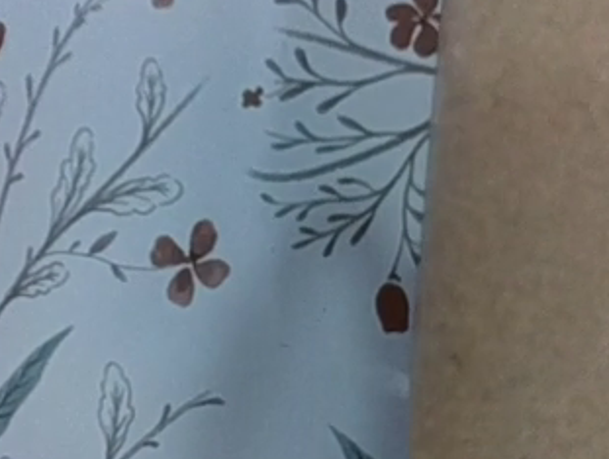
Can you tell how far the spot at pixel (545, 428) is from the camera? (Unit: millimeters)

Around 60 millimeters.

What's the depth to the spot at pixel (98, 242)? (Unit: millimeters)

The camera is 119 millimeters from the spot at pixel (98, 242).

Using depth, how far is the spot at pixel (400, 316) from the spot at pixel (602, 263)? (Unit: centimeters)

My estimate is 5.1 centimeters.

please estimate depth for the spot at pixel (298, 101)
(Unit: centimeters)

About 11.5 centimeters.

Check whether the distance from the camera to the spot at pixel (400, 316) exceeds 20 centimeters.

nope

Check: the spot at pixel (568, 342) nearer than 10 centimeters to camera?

yep

